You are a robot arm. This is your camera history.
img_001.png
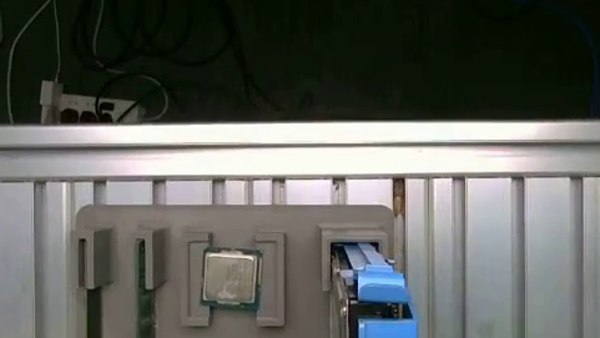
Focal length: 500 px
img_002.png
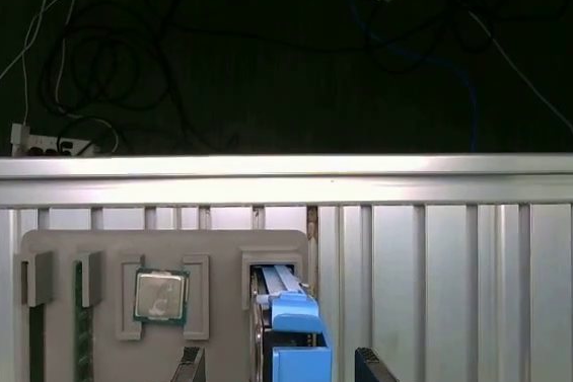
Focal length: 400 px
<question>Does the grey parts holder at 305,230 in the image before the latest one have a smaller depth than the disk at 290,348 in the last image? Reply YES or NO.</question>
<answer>NO</answer>
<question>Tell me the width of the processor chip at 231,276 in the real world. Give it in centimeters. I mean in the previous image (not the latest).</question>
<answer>3.6 centimetres</answer>
